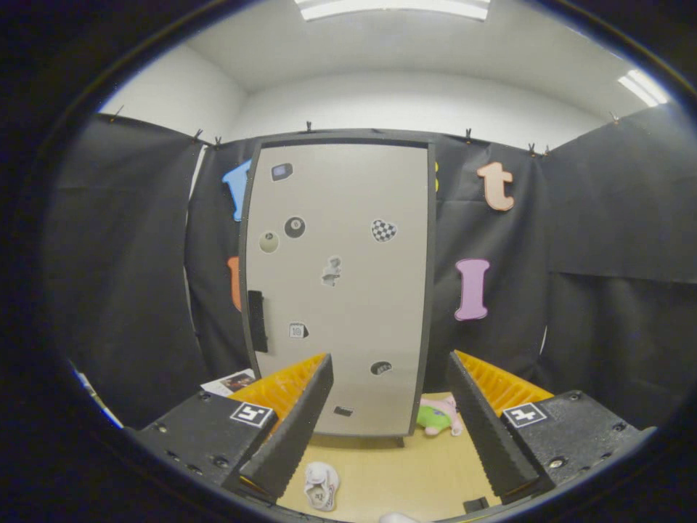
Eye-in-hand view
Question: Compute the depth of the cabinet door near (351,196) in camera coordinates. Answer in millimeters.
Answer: around 424mm

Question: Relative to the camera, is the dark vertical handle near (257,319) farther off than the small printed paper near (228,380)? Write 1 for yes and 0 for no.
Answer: 0

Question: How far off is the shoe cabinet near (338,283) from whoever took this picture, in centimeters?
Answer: around 42.9cm

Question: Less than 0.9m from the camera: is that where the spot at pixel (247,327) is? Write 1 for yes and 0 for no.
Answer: 1

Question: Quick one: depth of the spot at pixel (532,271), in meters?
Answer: around 0.823m

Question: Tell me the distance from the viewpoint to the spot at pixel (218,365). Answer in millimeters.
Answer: around 981mm

